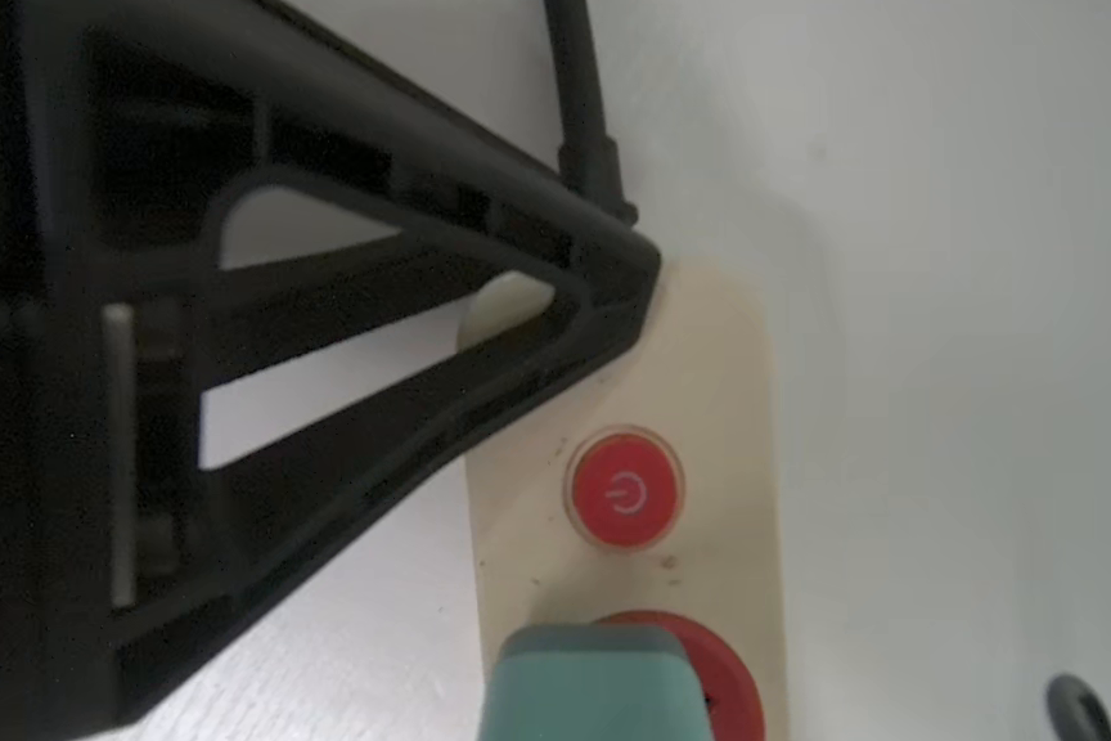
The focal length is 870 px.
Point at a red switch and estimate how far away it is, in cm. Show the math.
Pixel: (621, 486)
Edge pixels: (569, 490), (682, 490)
Size in pixels = 682 - 569 = 113 px
Physical size ~ 1.6 cm
Distance from the camera = focal length * physical size / size in pixels = 870 * 1.6 / 113 = 12.3 cm
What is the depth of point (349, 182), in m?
0.09
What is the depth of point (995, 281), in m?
0.16
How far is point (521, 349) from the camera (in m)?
0.12
